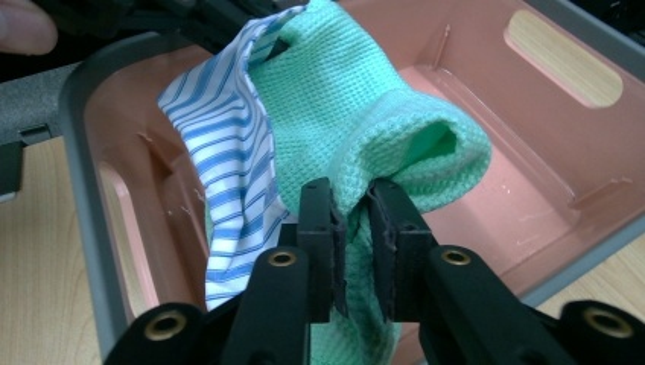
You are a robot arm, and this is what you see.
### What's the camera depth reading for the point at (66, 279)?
20 cm.

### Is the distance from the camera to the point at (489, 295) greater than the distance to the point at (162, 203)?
No.

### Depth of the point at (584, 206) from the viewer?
21 cm.

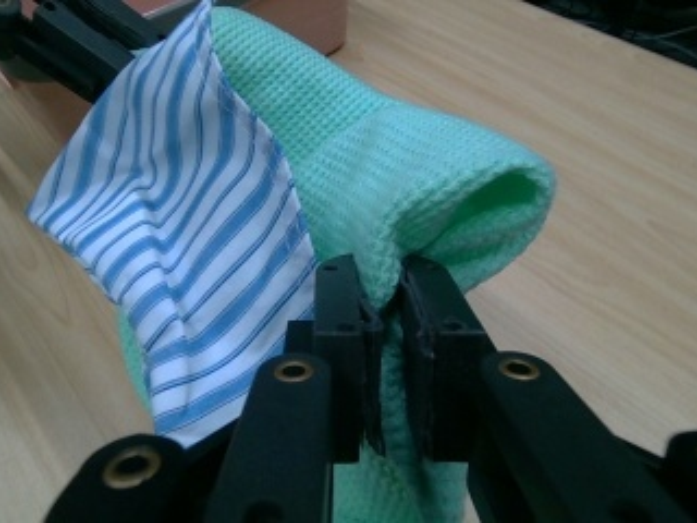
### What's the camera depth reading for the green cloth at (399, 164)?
10 cm.

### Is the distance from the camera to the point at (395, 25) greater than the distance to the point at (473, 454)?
Yes.

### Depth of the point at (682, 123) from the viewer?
35 cm.

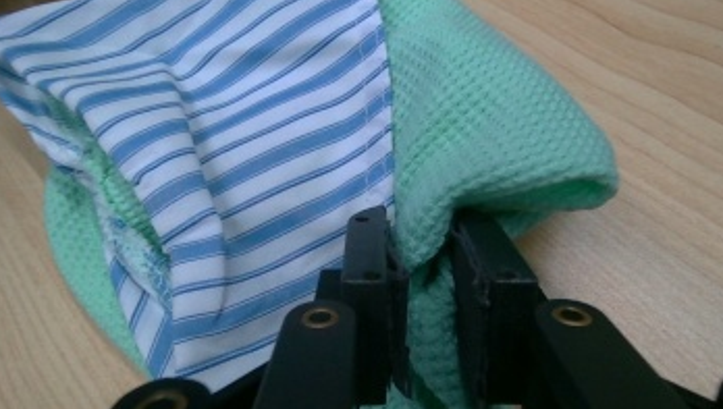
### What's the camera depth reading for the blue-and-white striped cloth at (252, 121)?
11 cm.

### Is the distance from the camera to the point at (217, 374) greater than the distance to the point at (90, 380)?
No.

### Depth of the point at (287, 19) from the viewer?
12 cm.

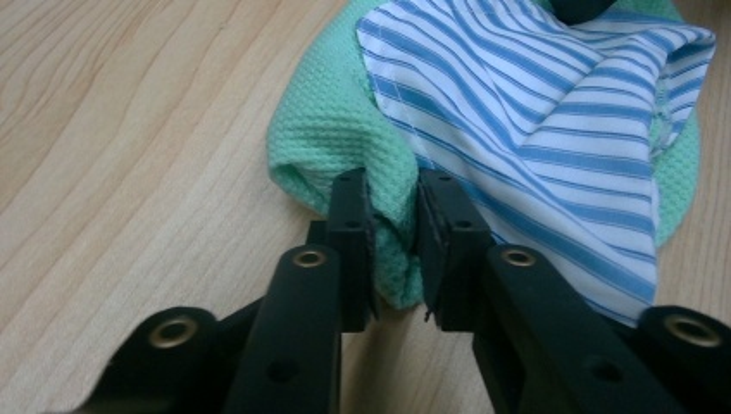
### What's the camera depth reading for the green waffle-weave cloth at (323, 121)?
10 cm.

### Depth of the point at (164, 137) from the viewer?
12 cm.

